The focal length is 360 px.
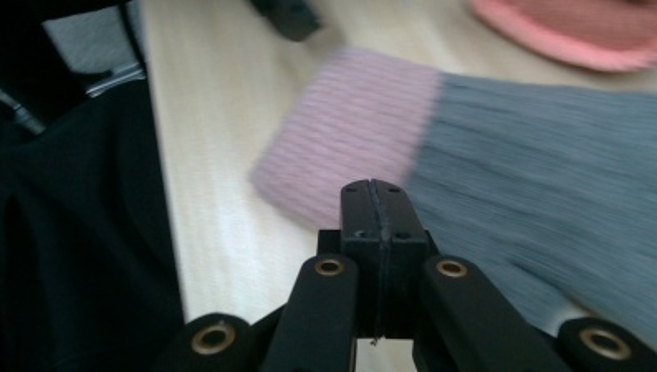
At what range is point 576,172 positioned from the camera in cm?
12.8

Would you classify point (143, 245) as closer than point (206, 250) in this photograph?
No

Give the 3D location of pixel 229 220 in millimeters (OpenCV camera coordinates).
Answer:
(-42, 15, 152)

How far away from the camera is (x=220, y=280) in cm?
14.2

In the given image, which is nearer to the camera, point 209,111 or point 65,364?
point 209,111

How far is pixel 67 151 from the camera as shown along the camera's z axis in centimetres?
26.7

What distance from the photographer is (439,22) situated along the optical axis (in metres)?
0.17

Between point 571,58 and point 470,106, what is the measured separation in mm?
47

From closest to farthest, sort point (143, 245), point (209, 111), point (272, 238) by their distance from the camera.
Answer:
point (272, 238), point (209, 111), point (143, 245)

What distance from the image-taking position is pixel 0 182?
0.25 m

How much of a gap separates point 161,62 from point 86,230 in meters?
0.12

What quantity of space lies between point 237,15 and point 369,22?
78 millimetres

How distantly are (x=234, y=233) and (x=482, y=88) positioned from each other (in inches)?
4.73

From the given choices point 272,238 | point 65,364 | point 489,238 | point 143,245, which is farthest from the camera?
point 143,245

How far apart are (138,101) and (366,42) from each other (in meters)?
0.20

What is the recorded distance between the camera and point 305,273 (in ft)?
0.23

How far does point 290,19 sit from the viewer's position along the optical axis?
136 millimetres

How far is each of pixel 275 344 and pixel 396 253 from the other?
3.3 centimetres

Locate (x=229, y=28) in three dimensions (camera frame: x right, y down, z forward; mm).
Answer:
(-56, -89, 202)

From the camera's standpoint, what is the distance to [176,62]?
7.84 inches

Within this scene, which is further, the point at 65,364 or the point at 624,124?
the point at 65,364

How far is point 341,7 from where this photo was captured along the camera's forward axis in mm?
192

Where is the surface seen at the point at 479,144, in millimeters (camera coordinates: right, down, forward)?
(57, -16, 135)
